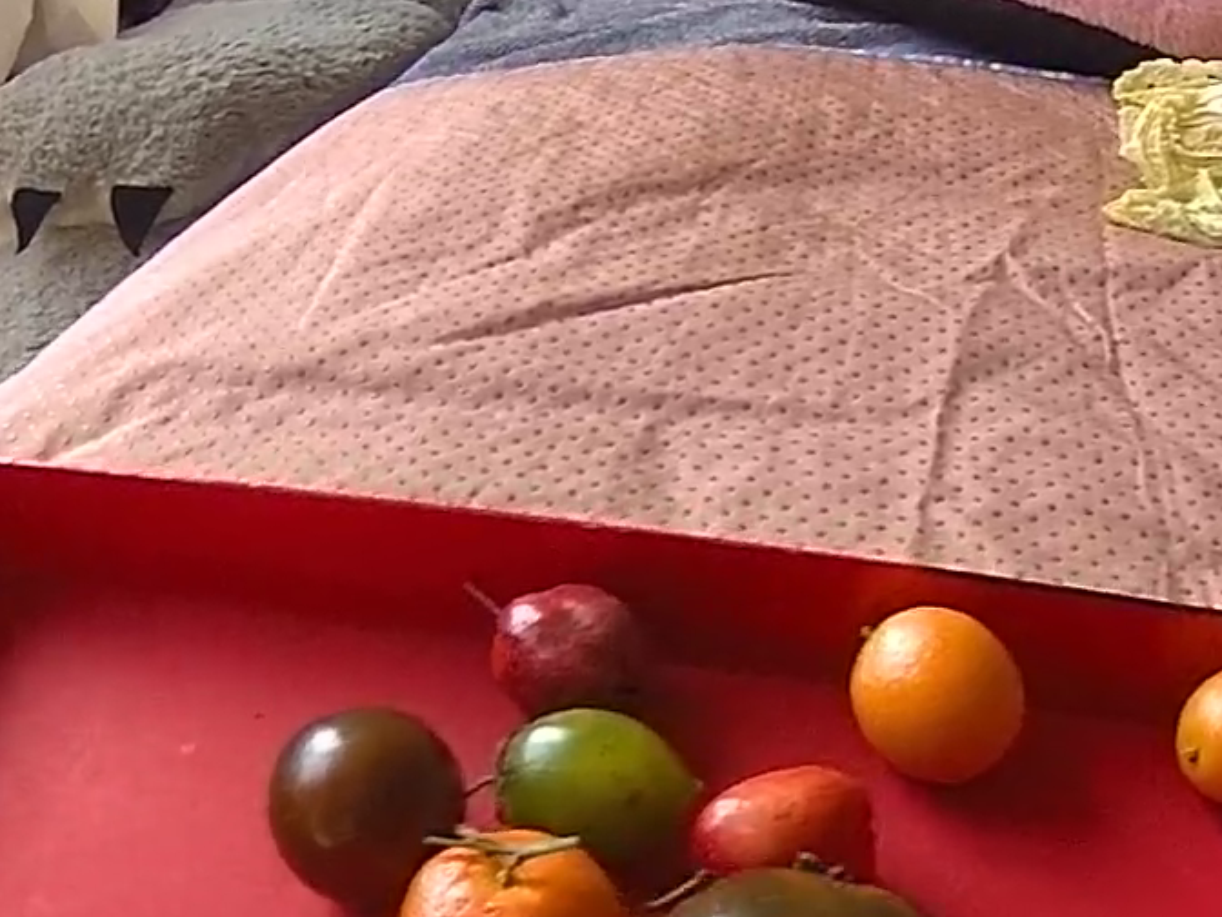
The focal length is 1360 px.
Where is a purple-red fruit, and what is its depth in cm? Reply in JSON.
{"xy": [568, 650], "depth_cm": 26.5}
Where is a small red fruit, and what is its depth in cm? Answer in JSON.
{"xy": [786, 823], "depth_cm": 23.6}
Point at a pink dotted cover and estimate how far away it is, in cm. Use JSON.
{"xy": [773, 341], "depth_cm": 40.0}
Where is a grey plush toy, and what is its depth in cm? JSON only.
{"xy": [119, 122], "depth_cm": 72.7}
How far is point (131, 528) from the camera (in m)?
0.291
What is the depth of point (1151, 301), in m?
0.430
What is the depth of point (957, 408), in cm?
38.5
